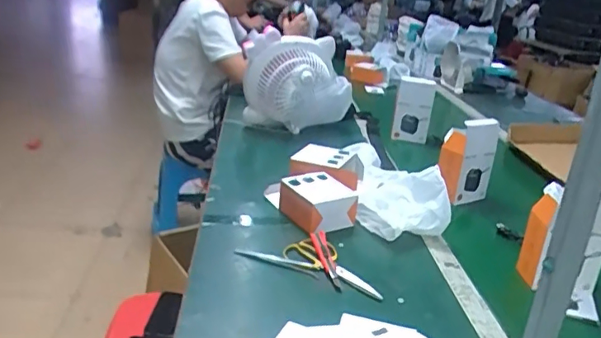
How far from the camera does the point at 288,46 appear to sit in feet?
4.08

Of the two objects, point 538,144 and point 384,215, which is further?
point 538,144

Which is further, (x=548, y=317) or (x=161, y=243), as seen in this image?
(x=161, y=243)

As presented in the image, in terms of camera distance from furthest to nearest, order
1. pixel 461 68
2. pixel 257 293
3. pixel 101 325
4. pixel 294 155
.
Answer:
pixel 461 68
pixel 101 325
pixel 294 155
pixel 257 293

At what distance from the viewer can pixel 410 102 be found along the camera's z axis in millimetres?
1338

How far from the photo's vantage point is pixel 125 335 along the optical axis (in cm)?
100.1

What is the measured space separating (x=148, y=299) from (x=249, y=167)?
1.148 ft

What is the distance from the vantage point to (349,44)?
2301 millimetres

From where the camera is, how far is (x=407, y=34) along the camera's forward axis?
2.25 m

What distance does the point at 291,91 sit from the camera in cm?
121.9

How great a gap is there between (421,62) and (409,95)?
84.9cm

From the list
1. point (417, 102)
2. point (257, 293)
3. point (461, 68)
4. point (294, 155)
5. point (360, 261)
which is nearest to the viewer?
point (257, 293)

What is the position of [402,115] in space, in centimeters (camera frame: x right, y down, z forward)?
(26.0, -13.8, 134.2)

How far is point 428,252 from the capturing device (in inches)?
34.54

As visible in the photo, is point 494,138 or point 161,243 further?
point 161,243

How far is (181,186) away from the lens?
2.02m

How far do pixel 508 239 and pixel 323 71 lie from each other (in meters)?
0.58

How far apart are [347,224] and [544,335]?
0.39 meters

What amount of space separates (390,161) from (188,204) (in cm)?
117.3

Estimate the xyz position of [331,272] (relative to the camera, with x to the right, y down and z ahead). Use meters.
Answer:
(0.045, 0.152, 0.773)

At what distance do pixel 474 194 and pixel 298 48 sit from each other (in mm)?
532

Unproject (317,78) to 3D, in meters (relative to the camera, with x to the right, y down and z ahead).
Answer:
(0.040, -0.214, 1.249)

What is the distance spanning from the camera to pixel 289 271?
30.15 inches
